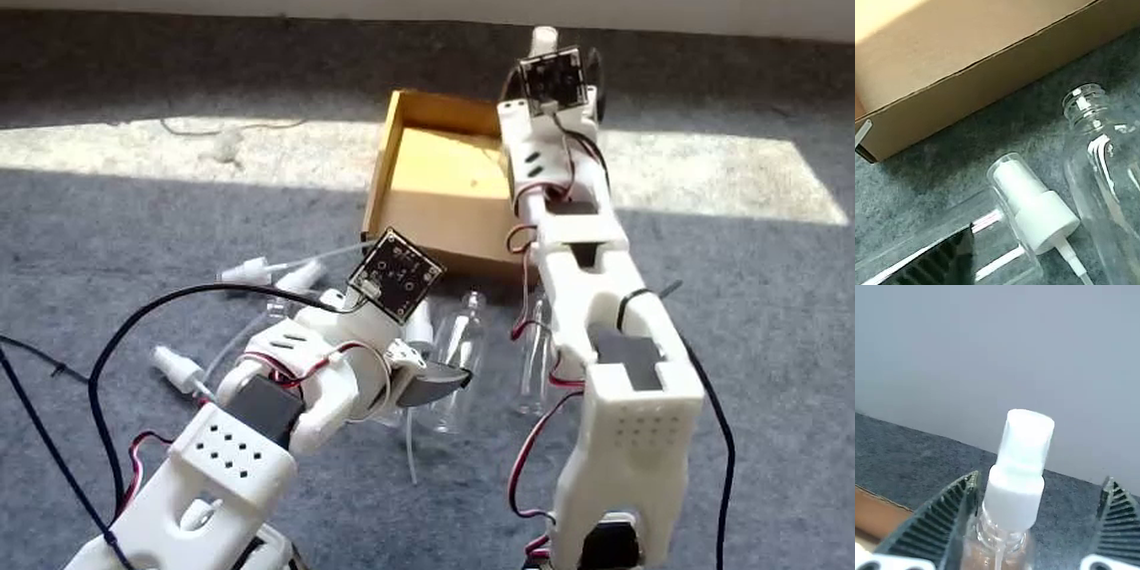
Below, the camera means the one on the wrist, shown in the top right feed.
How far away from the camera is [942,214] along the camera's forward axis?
8.09 inches

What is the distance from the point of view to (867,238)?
0.679ft

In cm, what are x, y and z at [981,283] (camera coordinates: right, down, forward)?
(-0.7, 6.1, 19.1)

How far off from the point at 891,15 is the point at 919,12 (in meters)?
0.016

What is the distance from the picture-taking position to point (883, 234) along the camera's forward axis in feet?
0.678

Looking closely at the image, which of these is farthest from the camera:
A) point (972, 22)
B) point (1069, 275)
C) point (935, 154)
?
point (972, 22)

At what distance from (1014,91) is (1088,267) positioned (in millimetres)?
88

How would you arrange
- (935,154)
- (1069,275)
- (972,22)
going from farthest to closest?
(972,22)
(935,154)
(1069,275)

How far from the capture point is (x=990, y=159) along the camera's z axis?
212mm

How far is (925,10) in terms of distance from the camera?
9.85 inches

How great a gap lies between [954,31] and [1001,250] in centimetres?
11.8

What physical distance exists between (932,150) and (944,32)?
0.216ft

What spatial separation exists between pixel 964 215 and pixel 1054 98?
0.070 meters

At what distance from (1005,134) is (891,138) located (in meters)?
0.053

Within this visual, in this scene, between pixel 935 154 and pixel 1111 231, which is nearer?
pixel 1111 231

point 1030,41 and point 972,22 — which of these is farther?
point 972,22

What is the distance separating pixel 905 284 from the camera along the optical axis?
10.4 centimetres

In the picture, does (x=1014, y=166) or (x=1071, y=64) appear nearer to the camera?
(x=1014, y=166)

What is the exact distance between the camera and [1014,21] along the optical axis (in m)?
0.238

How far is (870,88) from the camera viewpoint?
0.237 meters

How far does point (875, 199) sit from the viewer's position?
0.214 m

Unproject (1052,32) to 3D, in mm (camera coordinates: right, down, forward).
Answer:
(22, -45, 191)

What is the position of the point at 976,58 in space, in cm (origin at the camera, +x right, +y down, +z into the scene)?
(-1.1, -4.2, 23.4)
